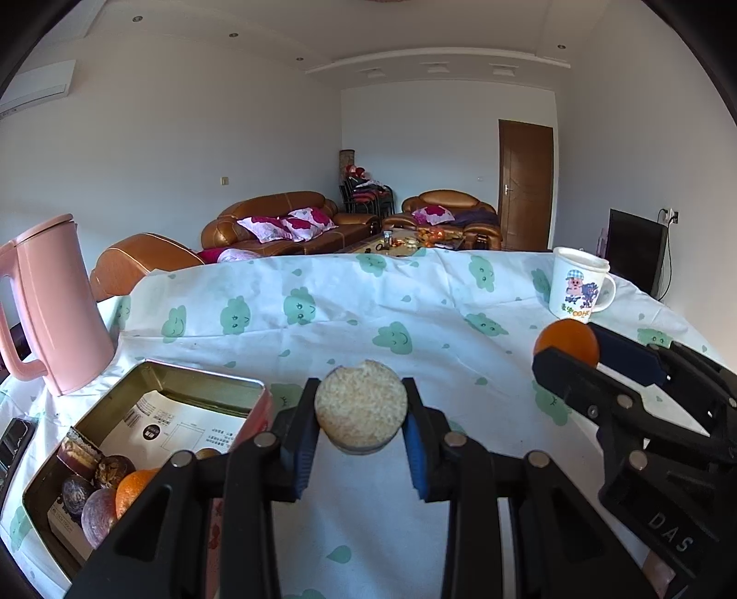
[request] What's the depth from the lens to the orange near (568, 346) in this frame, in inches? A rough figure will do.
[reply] around 4 inches
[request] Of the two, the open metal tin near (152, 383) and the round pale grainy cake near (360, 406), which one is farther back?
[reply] the open metal tin
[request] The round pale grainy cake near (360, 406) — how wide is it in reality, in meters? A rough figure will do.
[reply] around 0.03 meters
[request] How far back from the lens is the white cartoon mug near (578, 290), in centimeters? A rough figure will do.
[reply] around 31 centimeters
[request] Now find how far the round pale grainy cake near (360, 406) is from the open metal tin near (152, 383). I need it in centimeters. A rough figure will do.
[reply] around 24 centimeters
